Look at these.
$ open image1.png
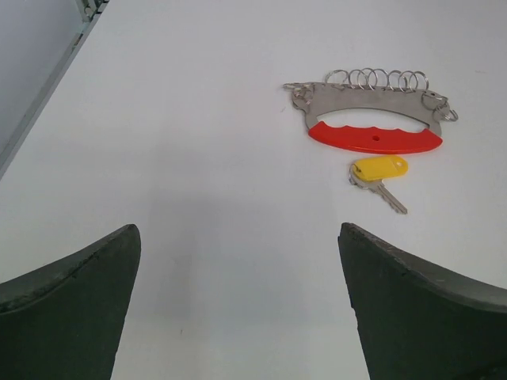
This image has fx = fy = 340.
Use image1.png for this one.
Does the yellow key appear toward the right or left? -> right
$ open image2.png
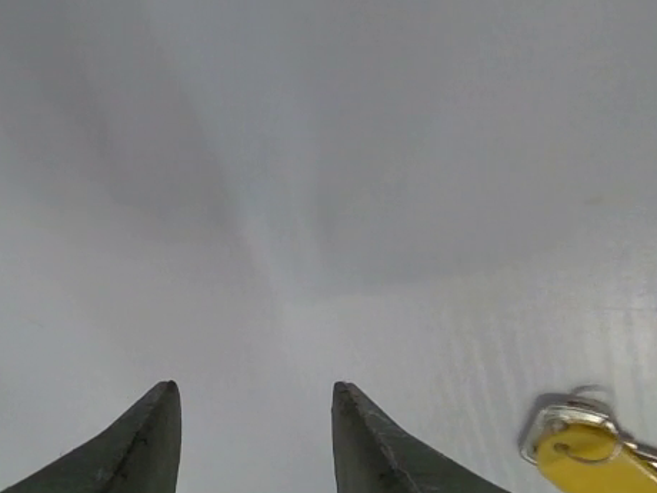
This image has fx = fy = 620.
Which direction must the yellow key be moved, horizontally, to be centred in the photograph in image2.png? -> left
